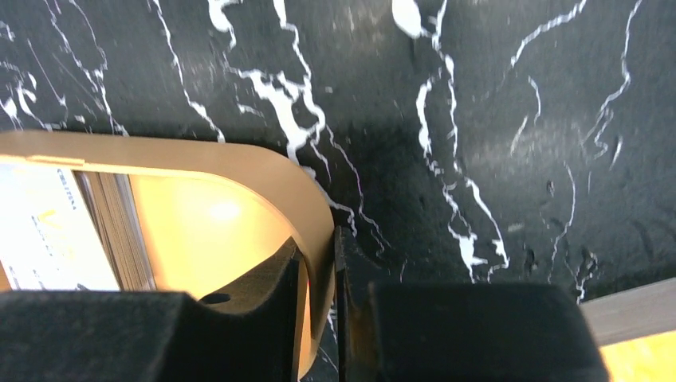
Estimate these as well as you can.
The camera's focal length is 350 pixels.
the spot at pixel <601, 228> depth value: 13.1cm
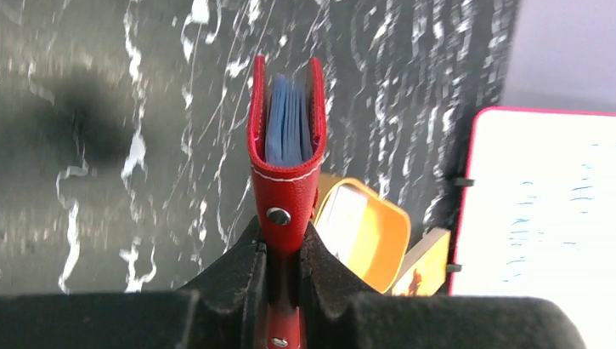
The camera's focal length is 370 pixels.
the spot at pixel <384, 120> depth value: 45.0cm
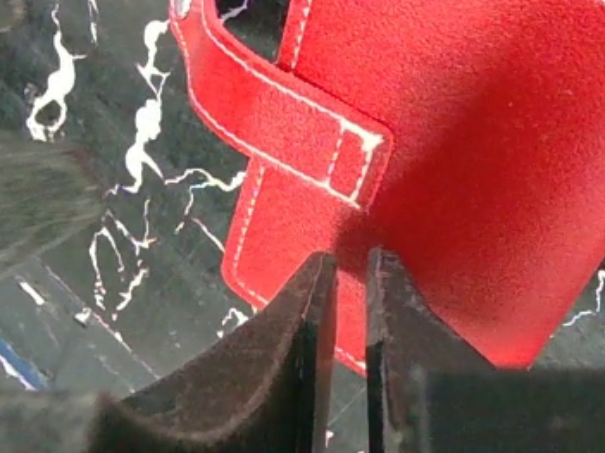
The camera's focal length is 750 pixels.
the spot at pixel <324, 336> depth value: 13.2cm
